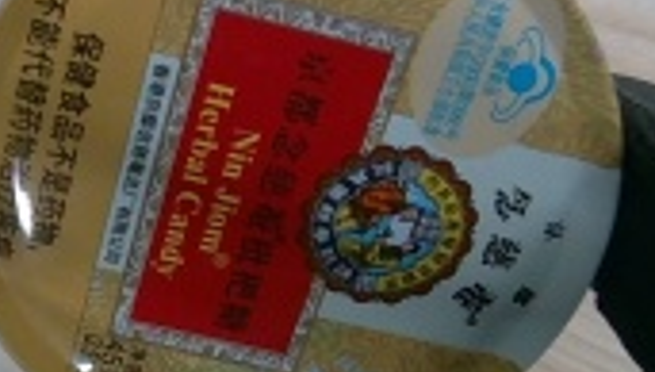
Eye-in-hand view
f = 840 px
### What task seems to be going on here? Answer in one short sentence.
The gripper seems to be approaching or handling a round candy container.

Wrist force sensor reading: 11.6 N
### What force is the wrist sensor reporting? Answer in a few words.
11.6 N

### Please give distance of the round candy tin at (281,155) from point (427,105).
It's about 0.6 inches.

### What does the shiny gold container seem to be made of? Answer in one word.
Metal

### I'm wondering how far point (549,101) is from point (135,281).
Approximately 1.8 inches.

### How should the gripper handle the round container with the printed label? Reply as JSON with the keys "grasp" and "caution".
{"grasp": "hold it by opposite sides of its rim", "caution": "grip gently so it doesn't dent or pop open"}

